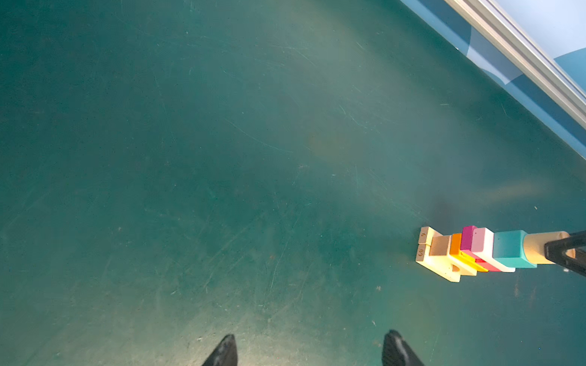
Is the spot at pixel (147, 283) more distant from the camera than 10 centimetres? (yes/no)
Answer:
yes
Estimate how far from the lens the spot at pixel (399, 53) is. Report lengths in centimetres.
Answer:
About 41.5 centimetres from the camera.
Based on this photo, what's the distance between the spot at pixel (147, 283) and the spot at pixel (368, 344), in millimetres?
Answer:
I'd say 246 millimetres.
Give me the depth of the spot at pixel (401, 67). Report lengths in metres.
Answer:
Estimated at 0.411 metres.
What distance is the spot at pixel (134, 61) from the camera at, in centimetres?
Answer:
Roughly 26.7 centimetres from the viewpoint.
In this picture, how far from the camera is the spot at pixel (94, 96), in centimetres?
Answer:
That's 24.8 centimetres.
